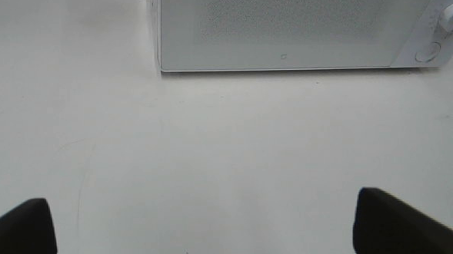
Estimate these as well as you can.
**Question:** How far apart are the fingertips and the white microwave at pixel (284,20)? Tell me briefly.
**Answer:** roughly 42.2cm

